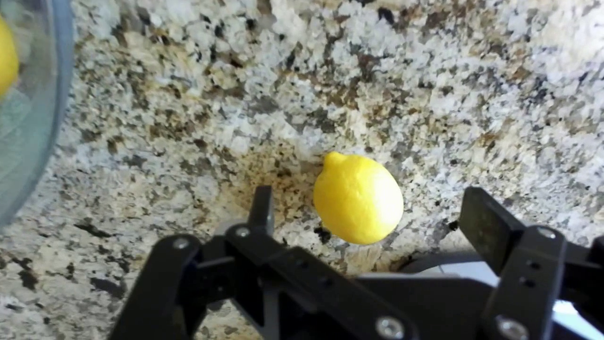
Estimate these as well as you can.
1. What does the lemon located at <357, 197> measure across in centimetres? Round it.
6 cm.
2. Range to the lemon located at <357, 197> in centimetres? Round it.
22 cm.
